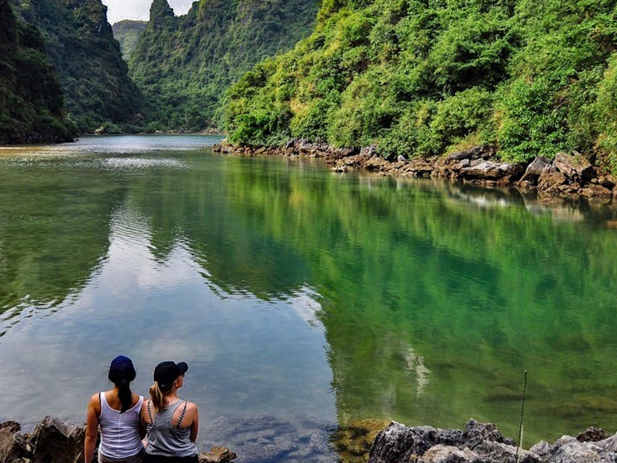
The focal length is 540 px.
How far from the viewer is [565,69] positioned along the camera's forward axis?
2710cm

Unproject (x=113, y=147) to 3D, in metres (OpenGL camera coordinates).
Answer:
(-27.30, 11.76, -72.91)

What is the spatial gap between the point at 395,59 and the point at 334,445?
1833 inches

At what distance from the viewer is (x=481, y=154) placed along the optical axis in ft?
108

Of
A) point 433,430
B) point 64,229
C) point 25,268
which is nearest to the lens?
point 433,430

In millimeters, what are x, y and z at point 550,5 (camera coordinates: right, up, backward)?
(14534, 13645, -33347)

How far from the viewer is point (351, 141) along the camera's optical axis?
4630 cm

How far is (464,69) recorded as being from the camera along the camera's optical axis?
37580mm

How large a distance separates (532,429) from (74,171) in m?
36.5

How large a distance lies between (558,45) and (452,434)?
2786cm

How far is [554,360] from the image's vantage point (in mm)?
8676

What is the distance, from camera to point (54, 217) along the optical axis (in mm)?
18718

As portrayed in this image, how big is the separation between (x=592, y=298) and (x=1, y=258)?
13572 mm

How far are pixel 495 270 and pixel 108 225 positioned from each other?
1203cm

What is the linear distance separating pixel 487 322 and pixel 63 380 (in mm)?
7271

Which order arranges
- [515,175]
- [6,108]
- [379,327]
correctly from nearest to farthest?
[379,327], [515,175], [6,108]

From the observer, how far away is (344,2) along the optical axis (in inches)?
2746

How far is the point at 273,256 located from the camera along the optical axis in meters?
14.5

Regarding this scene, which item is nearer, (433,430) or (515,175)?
(433,430)

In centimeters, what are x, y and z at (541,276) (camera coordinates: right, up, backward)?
(547, -105, -1338)

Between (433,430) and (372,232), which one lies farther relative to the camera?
(372,232)

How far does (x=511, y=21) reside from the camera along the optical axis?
3784 centimetres

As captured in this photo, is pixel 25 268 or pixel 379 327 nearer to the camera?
pixel 379 327
